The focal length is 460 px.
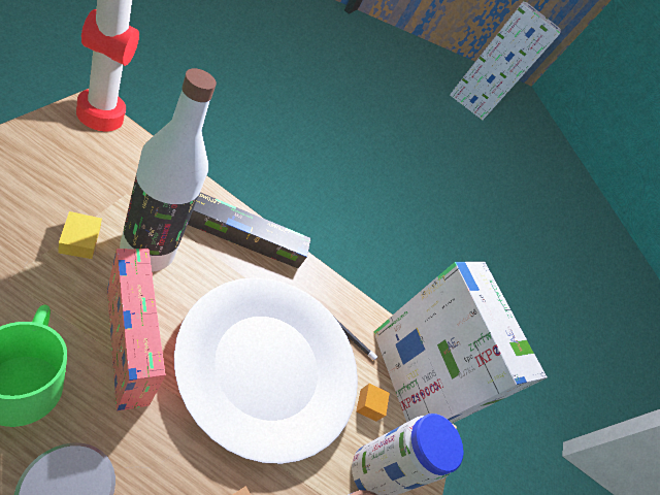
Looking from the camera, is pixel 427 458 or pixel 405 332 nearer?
pixel 427 458

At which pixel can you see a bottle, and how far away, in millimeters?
(170, 175), 511 millimeters

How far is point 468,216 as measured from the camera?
249.5 cm

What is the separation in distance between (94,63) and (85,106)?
0.076 meters

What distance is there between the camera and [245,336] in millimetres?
652

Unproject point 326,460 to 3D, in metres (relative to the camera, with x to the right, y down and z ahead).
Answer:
(-0.005, 0.280, 0.606)

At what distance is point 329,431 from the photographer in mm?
610

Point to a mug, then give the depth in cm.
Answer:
(30, 369), 50.8 cm

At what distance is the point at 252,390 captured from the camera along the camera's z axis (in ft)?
2.004

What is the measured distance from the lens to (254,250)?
75.0 cm

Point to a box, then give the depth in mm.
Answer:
(456, 347), 617 mm

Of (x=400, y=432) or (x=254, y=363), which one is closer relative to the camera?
(x=400, y=432)

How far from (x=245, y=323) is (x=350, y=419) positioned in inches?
7.96

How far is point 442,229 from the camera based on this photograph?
230.9cm

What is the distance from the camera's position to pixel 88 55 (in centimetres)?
187.2

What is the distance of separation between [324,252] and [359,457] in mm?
1264

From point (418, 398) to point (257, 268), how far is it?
315 mm

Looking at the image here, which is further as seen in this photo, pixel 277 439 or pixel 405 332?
pixel 405 332

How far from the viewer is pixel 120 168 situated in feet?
2.384

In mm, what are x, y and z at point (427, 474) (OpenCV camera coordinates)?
(108, 251, 509)

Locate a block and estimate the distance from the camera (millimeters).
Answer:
[79,235], 604 millimeters
